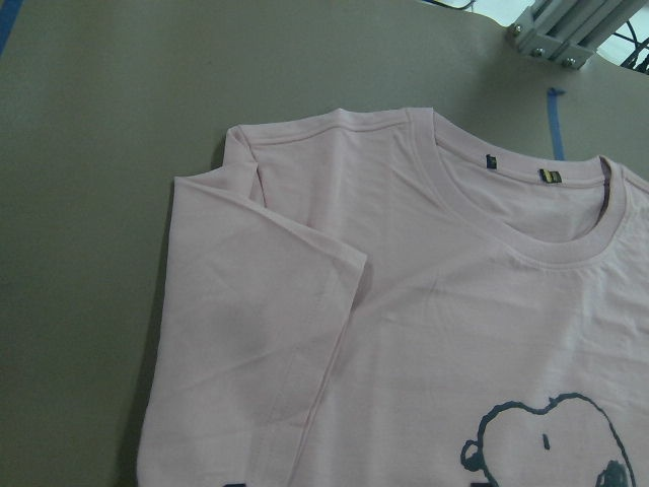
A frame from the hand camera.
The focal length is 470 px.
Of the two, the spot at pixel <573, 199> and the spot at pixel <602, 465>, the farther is the spot at pixel <573, 199>.
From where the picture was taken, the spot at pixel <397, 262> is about 30 centimetres away.
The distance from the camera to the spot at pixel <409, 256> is 30 centimetres.
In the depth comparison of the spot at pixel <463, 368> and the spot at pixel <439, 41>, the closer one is the spot at pixel <463, 368>.
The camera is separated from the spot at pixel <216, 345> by 25 centimetres.
